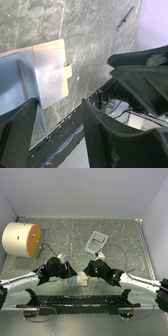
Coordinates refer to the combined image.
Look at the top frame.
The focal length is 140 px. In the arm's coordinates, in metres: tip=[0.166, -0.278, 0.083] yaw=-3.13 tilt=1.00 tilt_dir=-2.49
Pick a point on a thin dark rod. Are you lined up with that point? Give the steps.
Thin dark rod: at (126, 19)
Going straight down, the gripper lands at: (29, 88)
Error right in the picture ≈ 0.372 m
Error up in the picture ≈ 0.116 m
Picture right, in the arm's axes = (cos(yaw), sin(yaw)) = (cos(-3.13), sin(-3.13)) = (-1.000, -0.012)
Picture up, in the arm's axes = (-sin(yaw), cos(yaw)) = (0.012, -1.000)
Move = error right · picture right + error up · picture up = 0.372 · (-1.000, -0.012) + 0.116 · (0.012, -1.000) = (-0.371, -0.120) m
Target = tip + move = (0.166, -0.278) + (-0.371, -0.120) = (-0.205, -0.398) m
Distance to move = √((-0.371)² + (-0.120)²) = 0.390 m
Lined up (within 0.02 m)? 0.390 ≥ 0.02, so no
